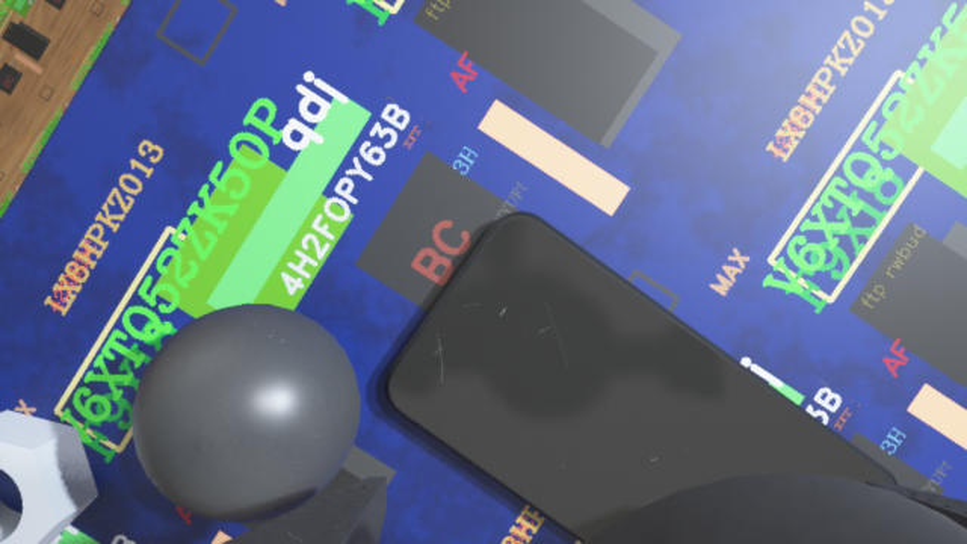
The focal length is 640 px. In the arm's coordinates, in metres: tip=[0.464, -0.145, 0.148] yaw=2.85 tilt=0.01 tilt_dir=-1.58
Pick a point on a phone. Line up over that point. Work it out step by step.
Phone: at (593, 389)
Spot straight below the gripper: (590, 428)
Gap right in the image ≈ 0.001 m
Gap up in the image ≈ 0.012 m
Image right, in the arm's axes = (cos(yaw), sin(yaw)) = (cos(2.85), sin(2.85)) = (-0.958, 0.287)
Image up, in the arm's axes = (-sin(yaw), cos(yaw)) = (-0.287, -0.958)
Move = gap right * image right + gap up * image up = 0.001 * (-0.958, 0.287) + 0.012 * (-0.287, -0.958) = (-0.004, -0.011) m
Goal = tip + move = (0.464, -0.145) + (-0.004, -0.011) = (0.460, -0.156) m
Distance to move = sqrt((-0.004)^2 + (-0.011)^2) = 0.012 m
Lined up to begin with (within 0.02 m)? 0.012 < 0.02, so yes
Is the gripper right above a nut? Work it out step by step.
Nut: at (43, 478)
Spot straight below the gripper: (590, 428)
Gap right in the image ≈ -0.157 m
Gap up in the image ≈ -0.013 m
Image right, in the arm's axes = (cos(yaw), sin(yaw)) = (cos(2.85), sin(2.85)) = (-0.958, 0.287)
Image up, in the arm's axes = (-sin(yaw), cos(yaw)) = (-0.287, -0.958)
Move = gap right * image right + gap up * image up = -0.157 * (-0.958, 0.287) + (-0.013) * (-0.287, -0.958) = (0.154, -0.033) m
Goal = tip + move = (0.464, -0.145) + (0.154, -0.033) = (0.618, -0.178) m
Distance to move = sqrt(0.154^2 + (-0.033)^2) = 0.157 m
Lined up (within 0.02 m)? 0.157 >= 0.02, so no
